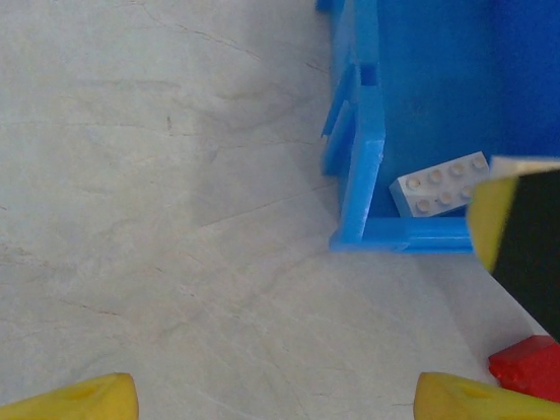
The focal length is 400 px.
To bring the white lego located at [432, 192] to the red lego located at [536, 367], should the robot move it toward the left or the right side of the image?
right
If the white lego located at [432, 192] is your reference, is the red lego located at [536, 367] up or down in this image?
down
